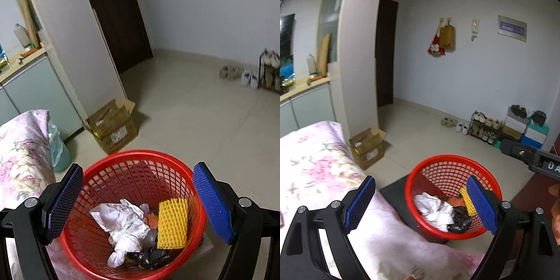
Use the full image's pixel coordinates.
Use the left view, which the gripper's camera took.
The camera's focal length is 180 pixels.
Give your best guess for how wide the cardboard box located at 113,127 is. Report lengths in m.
Approx. 0.285 m.
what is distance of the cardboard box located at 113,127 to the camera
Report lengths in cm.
Approx. 114.4 cm.
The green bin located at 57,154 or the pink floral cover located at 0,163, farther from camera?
The green bin.
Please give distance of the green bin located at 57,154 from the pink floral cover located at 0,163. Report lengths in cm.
Approx. 83.3 cm.
